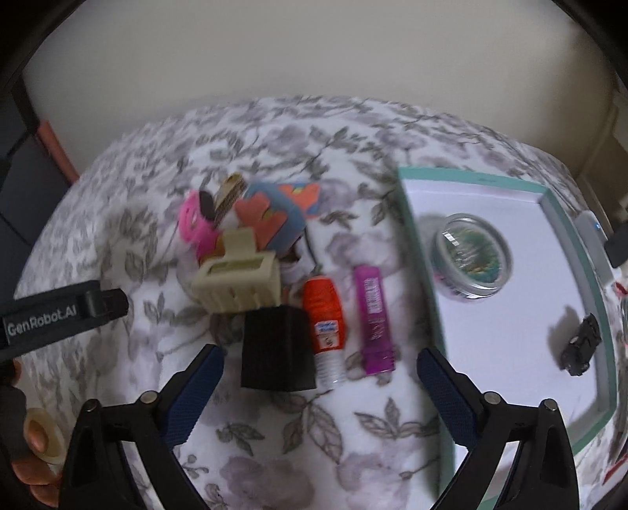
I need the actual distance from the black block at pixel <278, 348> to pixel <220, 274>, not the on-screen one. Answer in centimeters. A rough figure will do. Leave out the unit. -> 5
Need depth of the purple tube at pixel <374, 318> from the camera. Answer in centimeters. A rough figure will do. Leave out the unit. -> 16
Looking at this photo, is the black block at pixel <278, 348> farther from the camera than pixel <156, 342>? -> No
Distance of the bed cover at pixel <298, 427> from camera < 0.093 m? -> No
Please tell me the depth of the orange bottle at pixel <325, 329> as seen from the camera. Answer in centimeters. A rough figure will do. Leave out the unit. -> 15
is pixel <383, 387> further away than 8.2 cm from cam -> Yes
